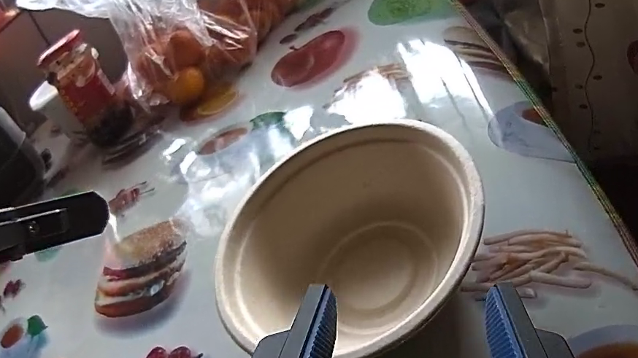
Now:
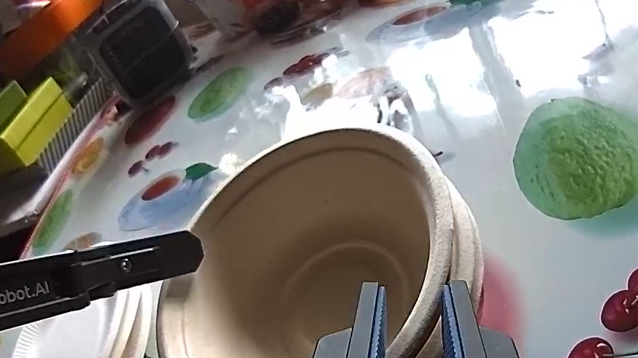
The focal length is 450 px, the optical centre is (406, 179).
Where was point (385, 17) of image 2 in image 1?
[195, 140]
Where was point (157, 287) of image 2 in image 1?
out of view
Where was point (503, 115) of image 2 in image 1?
hidden
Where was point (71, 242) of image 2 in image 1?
out of view
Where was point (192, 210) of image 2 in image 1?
out of view
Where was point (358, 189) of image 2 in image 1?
out of view
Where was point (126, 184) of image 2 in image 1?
out of view
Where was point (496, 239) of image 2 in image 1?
out of view
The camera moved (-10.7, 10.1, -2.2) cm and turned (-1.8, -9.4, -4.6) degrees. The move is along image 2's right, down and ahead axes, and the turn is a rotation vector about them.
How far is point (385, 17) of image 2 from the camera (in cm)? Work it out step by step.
In image 1: (195, 140)
Lens distortion: too large to triangulate
Estimated depth ≈ 43.2 cm
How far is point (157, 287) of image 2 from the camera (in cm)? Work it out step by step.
In image 1: out of view, so can't triangulate
Estimated depth ≈ 26.7 cm
